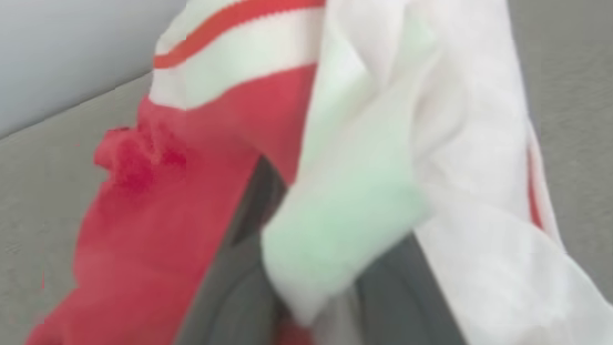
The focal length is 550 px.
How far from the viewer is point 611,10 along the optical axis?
1.306 feet

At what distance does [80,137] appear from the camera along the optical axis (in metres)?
0.417

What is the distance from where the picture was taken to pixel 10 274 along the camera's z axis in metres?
0.401

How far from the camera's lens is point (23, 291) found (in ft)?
1.305

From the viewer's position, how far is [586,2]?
401 millimetres

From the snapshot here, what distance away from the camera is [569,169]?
0.374 meters

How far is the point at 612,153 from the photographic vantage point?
374 millimetres

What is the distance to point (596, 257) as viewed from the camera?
363 millimetres
